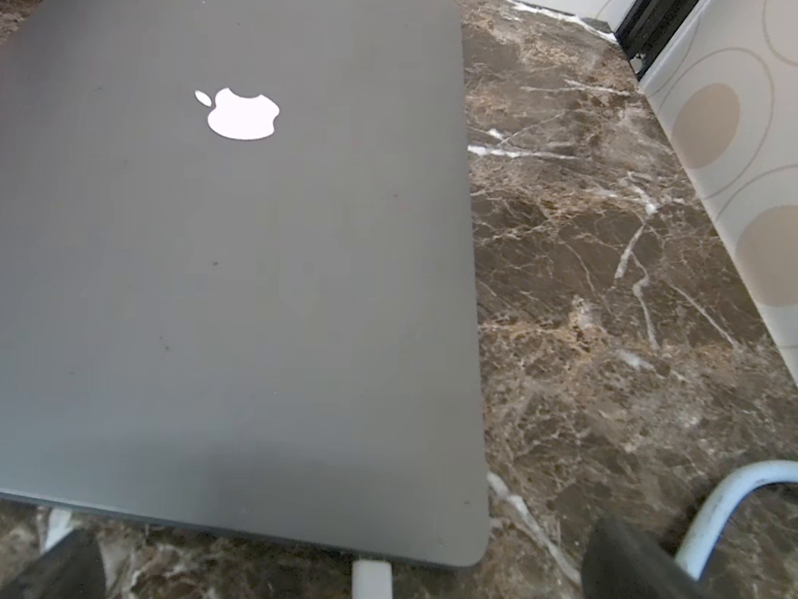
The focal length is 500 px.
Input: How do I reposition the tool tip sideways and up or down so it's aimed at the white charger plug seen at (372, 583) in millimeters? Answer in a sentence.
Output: Before approaching the white charger plug seen at (372, 583), the arm must first move 6 millimeters right and 45 millimeters down.
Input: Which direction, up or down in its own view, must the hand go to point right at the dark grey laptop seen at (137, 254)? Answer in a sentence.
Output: Pointing the TCP at the dark grey laptop seen at (137, 254) means moving it in the image up.
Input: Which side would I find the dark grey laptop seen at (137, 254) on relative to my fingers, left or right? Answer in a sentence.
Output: To bring the tool in line with the dark grey laptop seen at (137, 254), nudge it left.
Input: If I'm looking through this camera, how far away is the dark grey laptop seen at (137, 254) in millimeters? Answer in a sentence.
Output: The dark grey laptop seen at (137, 254) sits 173 millimeters from the camera.
